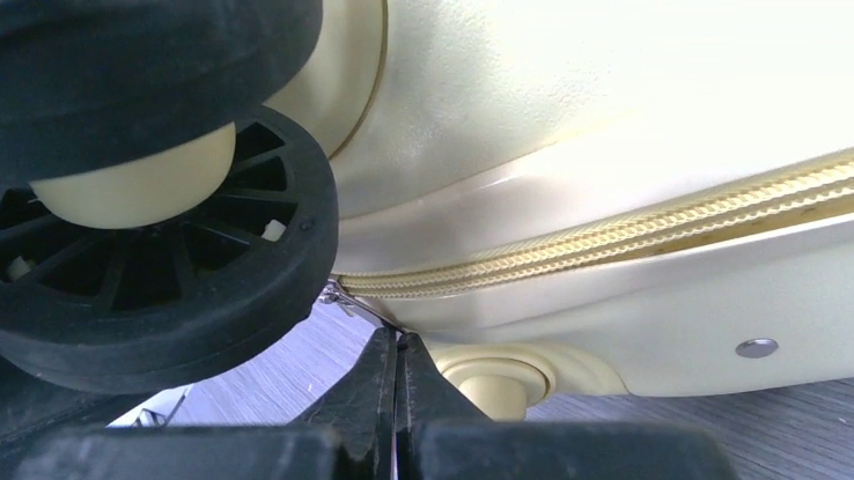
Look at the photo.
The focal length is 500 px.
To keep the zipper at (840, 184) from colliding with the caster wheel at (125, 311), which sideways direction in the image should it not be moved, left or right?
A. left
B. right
A
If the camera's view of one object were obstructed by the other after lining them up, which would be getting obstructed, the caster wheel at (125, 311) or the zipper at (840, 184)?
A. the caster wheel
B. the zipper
B
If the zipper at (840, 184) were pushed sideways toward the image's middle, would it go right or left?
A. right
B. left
B
